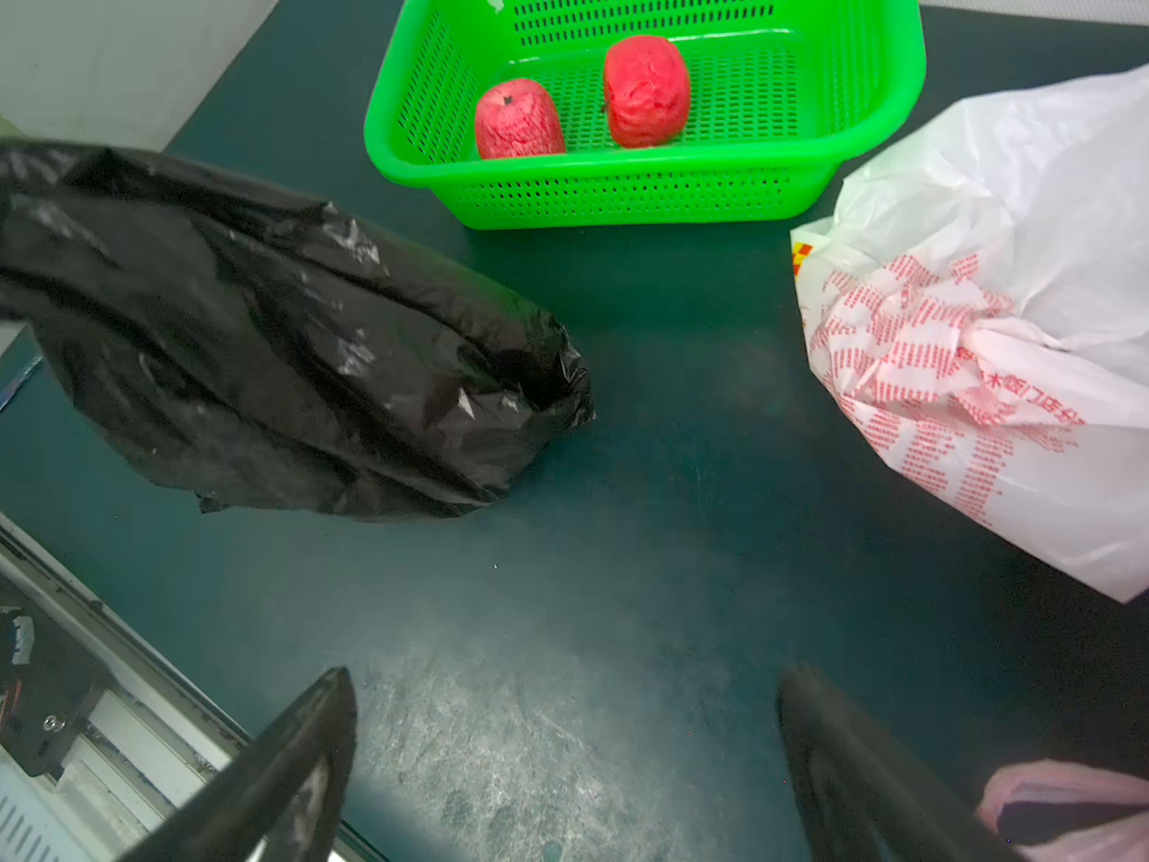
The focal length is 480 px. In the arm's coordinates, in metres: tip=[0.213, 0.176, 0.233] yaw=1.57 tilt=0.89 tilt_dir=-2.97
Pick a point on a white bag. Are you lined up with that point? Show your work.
White bag: at (1017, 271)
Where the gripper would land if lowered vertically: (632, 667)
Gap right in the image ≈ 0.222 m
Gap up in the image ≈ 0.186 m
Image right, in the arm's axes = (cos(yaw), sin(yaw)) = (cos(1.57), sin(1.57)) = (0.001, 1.000)
Image up, in the arm's axes = (-sin(yaw), cos(yaw)) = (-1.000, 0.001)
Move = gap right × image right + gap up × image up = 0.222 × (0.001, 1.000) + 0.186 × (-1.000, 0.001) = (-0.186, 0.222) m
Target = tip + move = (0.213, 0.176) + (-0.186, 0.222) = (0.027, 0.398) m
Distance to move = √((-0.186)² + 0.222²) = 0.290 m
Lined up (within 0.02 m)? 0.290 ≥ 0.02, so no
